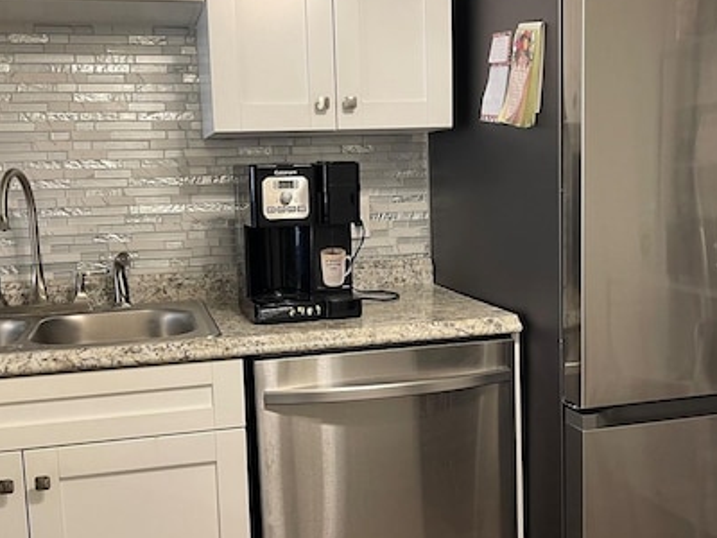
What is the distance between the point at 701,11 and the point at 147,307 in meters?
1.47

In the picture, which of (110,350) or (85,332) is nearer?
(110,350)

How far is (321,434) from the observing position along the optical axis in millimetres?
1882

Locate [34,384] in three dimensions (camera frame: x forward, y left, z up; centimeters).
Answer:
(173, 65, -23)

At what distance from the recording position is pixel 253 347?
1.83 metres

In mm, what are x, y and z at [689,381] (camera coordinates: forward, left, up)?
(1866, -711, -241)

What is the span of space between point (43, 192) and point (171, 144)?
0.36 m

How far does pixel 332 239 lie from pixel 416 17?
58 cm

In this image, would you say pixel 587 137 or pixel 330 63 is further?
pixel 330 63

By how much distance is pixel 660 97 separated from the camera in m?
1.78

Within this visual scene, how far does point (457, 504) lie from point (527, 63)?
1005mm

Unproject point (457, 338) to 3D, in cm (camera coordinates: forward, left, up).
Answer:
(197, -23, -16)

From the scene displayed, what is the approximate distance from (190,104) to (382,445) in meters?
1.07

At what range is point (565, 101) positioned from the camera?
1.77 metres

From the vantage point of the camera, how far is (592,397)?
182 cm

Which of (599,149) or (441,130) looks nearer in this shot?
(599,149)

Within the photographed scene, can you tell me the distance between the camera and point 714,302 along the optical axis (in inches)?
73.5

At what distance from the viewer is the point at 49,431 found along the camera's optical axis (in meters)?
1.74

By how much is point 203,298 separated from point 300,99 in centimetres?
64

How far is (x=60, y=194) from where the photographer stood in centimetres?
227

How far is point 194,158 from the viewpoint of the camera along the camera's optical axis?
2352 mm
